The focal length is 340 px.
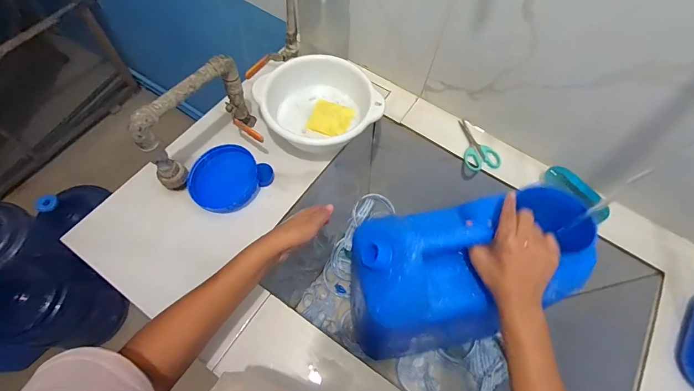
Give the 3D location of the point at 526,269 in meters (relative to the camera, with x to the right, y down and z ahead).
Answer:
(0.211, 0.088, 0.399)

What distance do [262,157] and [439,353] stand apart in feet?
2.18

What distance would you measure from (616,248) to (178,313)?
759mm

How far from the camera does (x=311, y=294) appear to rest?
915mm

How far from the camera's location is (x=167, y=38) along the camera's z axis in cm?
147.7

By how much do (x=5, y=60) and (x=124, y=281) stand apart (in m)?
1.40

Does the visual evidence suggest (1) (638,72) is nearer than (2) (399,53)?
Yes

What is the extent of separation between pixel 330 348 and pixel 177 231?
310 millimetres

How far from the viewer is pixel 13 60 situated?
1306 millimetres

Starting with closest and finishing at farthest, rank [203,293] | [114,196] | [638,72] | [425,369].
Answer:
1. [203,293]
2. [638,72]
3. [114,196]
4. [425,369]

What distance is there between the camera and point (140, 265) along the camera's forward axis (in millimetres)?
522

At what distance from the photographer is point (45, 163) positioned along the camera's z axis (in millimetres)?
1535

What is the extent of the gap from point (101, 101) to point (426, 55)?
172.9 centimetres

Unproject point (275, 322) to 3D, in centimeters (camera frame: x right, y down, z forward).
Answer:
(-10.9, 19.3, 51.5)

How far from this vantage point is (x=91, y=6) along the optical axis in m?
1.47

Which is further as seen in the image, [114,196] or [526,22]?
[114,196]

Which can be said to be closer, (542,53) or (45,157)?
(542,53)

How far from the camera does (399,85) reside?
0.73 m

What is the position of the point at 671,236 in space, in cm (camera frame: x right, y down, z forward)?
(55.8, 7.0, 58.2)

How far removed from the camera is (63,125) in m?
1.59

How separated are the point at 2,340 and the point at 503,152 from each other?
1424 mm

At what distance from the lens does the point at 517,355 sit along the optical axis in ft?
1.24

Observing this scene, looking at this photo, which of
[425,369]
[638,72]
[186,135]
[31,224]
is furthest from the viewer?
[31,224]
